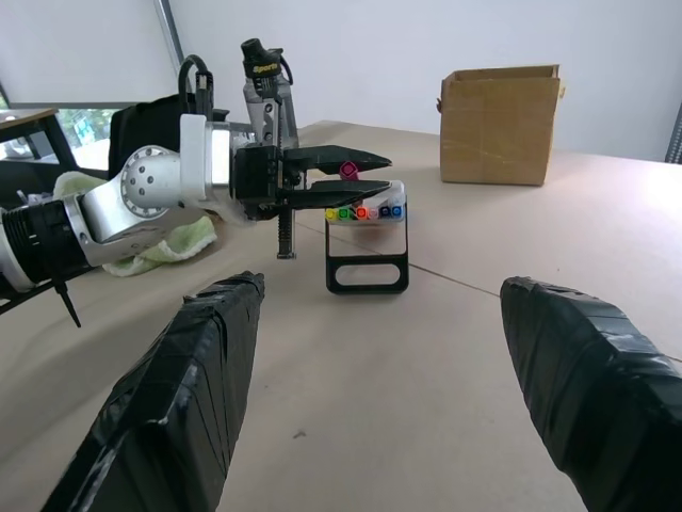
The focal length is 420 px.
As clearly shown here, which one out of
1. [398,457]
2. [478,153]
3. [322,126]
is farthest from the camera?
[322,126]

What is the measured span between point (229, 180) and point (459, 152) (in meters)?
0.344

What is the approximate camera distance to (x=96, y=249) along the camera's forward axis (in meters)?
0.311

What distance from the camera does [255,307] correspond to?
0.099 m

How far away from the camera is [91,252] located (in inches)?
12.23

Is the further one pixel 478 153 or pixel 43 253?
pixel 478 153

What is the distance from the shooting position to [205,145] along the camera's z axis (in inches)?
11.34

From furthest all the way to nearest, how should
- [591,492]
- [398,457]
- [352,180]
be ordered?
[352,180] > [398,457] > [591,492]

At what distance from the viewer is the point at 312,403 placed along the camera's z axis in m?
0.288

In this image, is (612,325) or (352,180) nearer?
(612,325)

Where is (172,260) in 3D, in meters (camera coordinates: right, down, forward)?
(-0.178, 0.006, 0.458)

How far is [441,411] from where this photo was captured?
269 millimetres

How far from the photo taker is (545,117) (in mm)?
493

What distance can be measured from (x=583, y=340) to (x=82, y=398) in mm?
356

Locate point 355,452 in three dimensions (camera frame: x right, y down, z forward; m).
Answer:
(0.012, 0.119, 0.253)

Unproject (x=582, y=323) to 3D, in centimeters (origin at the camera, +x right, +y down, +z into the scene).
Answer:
(4.2, 1.2, 7.1)

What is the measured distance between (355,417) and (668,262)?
30.4 centimetres

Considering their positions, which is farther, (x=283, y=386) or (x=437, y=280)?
(x=437, y=280)

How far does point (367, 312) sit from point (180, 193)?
0.583 ft

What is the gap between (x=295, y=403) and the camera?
290 mm

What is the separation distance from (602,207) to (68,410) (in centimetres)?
54.3

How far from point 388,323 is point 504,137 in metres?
0.306

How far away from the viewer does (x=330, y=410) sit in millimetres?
282
